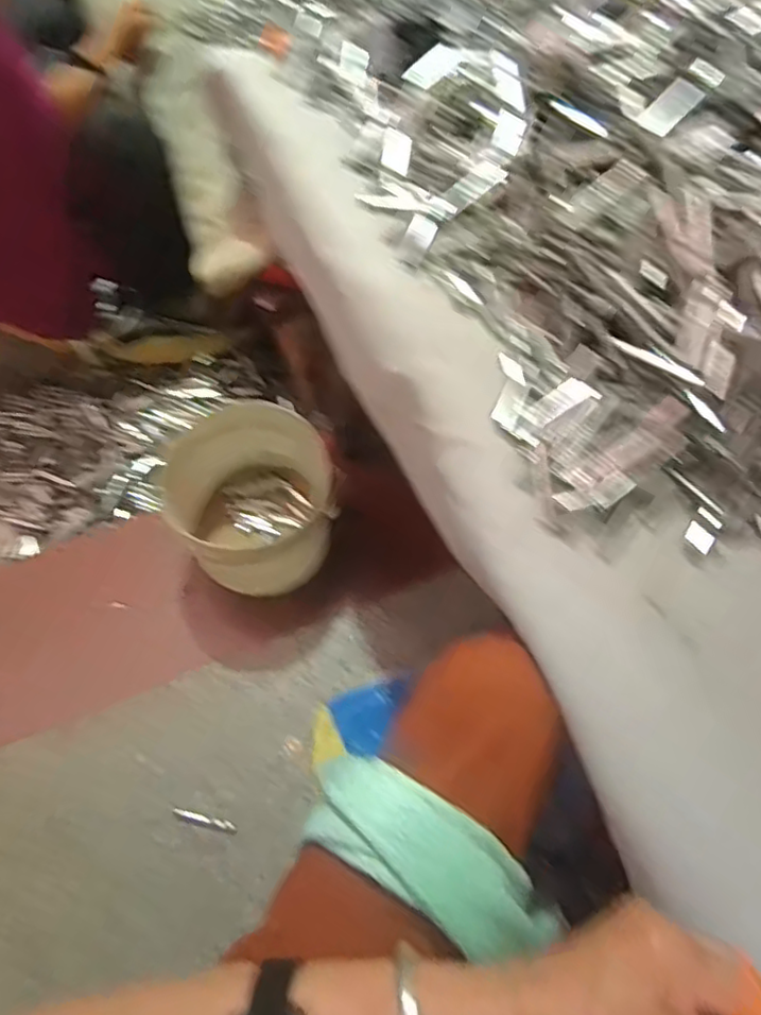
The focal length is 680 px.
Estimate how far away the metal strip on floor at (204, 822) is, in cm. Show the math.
Opposite edges: (172, 812), (237, 830)
Physical size ≈ 8.6 cm
Apparent size = √((237 − 172)² + (830 − 812)²) = 67 px
Depth = focal length × physical size / apparent size = 680 × 8.6 / 67 = 87.3 cm
